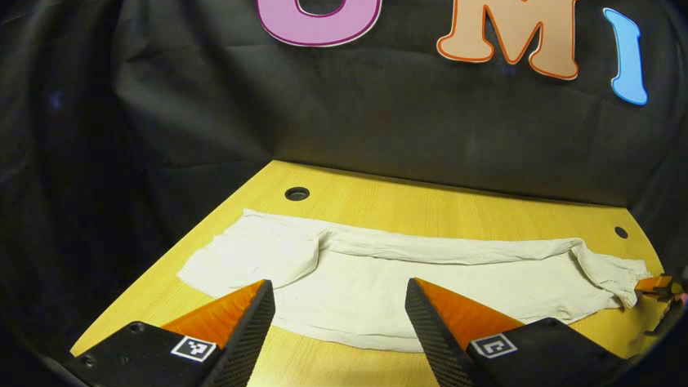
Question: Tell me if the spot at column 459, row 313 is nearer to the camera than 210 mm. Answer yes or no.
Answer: yes

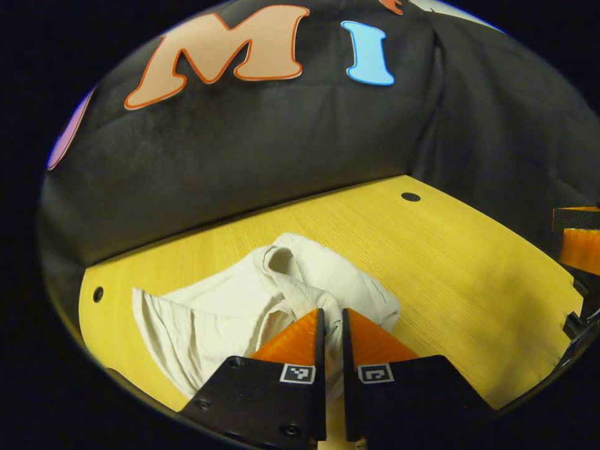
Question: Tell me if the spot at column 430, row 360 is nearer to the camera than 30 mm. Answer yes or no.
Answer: no

